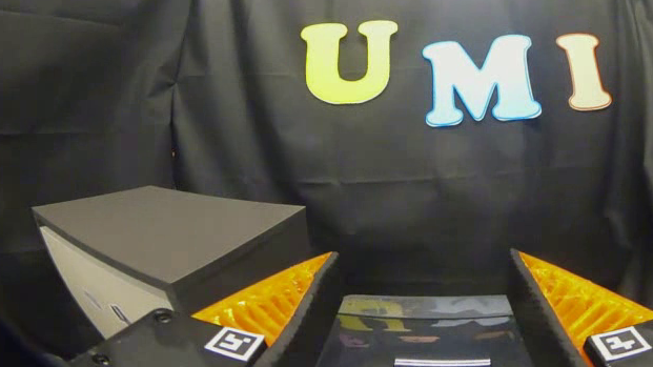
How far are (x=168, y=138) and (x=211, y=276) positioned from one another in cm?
96.9

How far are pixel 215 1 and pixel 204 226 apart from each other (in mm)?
1073

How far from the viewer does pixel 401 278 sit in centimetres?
106.6

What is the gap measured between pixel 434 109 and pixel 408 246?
19.33 inches

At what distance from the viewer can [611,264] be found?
33.75 inches

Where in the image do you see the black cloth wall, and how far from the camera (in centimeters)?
[424,203], 100.3 centimeters

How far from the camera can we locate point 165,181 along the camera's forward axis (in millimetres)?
1148

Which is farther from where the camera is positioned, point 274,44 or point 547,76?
point 274,44

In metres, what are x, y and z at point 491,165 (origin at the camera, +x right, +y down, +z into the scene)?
(0.474, -0.050, 0.914)

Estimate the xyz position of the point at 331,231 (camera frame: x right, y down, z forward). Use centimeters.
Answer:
(1.1, 17.9, 111.6)

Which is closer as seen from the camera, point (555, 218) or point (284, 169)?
point (555, 218)

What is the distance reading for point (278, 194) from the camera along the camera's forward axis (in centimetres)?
116.4

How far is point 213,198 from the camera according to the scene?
612 mm

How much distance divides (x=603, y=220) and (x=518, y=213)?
319 mm

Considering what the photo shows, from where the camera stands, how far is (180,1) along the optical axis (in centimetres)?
106.0

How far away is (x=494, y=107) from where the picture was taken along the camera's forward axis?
0.888m

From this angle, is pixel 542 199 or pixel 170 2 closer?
pixel 542 199

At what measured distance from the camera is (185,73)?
111.9cm
